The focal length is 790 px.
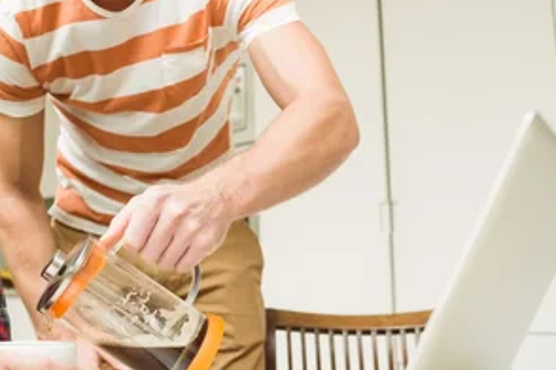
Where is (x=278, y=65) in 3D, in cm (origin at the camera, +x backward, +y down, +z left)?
(-111, -17, 0)

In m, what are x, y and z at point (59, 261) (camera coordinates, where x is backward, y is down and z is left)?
(-0.58, 0.06, 0.16)

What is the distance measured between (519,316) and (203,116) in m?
0.79

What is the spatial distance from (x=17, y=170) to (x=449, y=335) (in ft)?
3.32

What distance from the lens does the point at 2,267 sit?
414cm

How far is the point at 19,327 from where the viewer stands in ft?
10.9

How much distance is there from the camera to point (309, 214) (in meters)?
2.62

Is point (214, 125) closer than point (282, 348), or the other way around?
point (214, 125)

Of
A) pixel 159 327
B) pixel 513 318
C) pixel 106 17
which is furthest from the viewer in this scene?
pixel 106 17

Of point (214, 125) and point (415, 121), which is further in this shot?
point (415, 121)

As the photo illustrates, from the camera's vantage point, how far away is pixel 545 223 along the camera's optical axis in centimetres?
55

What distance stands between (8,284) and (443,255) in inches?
75.2

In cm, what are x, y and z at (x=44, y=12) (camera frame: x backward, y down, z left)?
(-122, -28, 38)

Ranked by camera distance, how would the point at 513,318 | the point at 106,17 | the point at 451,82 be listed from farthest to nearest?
the point at 451,82, the point at 106,17, the point at 513,318

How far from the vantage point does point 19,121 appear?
4.26 feet

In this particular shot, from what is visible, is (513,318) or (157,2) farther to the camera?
(157,2)

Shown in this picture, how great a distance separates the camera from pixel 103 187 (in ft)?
4.44

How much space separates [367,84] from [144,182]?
51.6 inches

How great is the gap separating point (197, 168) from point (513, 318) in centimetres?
82

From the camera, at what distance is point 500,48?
2212mm

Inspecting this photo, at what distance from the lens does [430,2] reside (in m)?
2.37

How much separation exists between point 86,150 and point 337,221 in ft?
4.33

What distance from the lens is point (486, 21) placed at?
2.24 m
